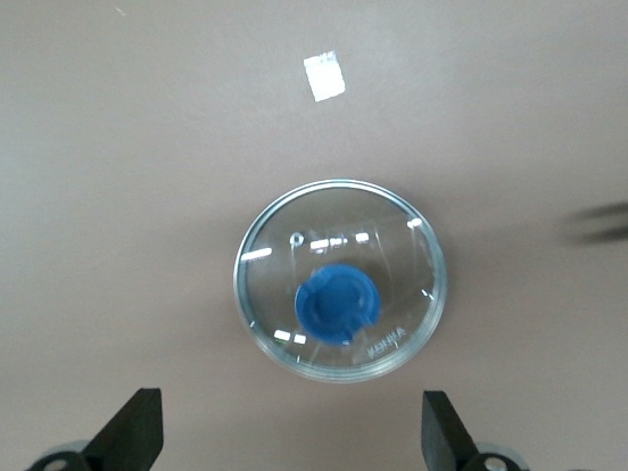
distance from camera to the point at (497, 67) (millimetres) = 317
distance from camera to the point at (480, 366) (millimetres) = 371
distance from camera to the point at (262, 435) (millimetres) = 398
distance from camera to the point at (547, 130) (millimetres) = 325
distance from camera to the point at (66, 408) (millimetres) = 404
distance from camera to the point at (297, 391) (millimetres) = 387
